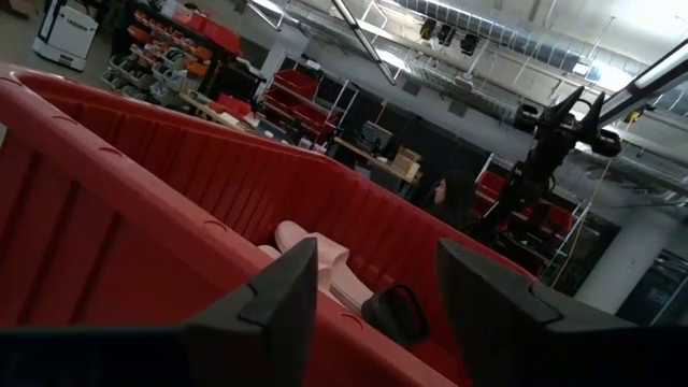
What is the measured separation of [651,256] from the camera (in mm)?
4767

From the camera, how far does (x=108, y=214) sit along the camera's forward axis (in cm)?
14.8

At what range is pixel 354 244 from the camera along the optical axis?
0.672 metres

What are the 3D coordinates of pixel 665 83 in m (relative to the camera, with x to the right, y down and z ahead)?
(2.173, -0.773, 2.342)

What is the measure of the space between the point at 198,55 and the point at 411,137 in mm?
3418

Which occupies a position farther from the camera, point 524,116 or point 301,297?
point 524,116

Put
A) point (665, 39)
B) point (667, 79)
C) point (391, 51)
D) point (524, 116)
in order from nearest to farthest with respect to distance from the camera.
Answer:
point (524, 116) → point (667, 79) → point (665, 39) → point (391, 51)

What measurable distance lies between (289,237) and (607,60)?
167.13 inches

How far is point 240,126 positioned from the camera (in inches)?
100.87

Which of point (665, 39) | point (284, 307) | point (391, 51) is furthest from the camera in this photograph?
point (391, 51)

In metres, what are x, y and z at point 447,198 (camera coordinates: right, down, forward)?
(0.609, 0.008, 2.090)

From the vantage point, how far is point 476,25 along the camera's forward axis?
4105mm

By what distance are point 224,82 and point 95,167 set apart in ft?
10.352

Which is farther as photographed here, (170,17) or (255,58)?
(255,58)

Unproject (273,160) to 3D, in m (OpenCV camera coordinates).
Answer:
(-0.105, -0.052, 0.501)

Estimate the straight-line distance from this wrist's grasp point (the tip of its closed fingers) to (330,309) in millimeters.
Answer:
32

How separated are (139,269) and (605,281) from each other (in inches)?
242.64

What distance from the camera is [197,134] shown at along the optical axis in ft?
1.144

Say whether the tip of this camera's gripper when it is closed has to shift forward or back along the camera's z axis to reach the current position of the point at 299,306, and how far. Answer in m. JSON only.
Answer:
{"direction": "back", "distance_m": 0.030}

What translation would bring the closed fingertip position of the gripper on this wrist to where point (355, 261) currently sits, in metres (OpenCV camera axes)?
(0.007, 0.105, 0.561)

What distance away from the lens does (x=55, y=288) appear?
16.2cm

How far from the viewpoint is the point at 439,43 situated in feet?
16.260

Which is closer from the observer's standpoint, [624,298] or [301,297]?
[301,297]

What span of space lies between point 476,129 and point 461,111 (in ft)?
1.188

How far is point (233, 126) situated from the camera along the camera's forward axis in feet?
8.264

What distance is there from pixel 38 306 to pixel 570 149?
30.75 inches

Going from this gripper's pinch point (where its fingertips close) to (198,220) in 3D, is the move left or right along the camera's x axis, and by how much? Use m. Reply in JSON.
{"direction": "left", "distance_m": 0.067}
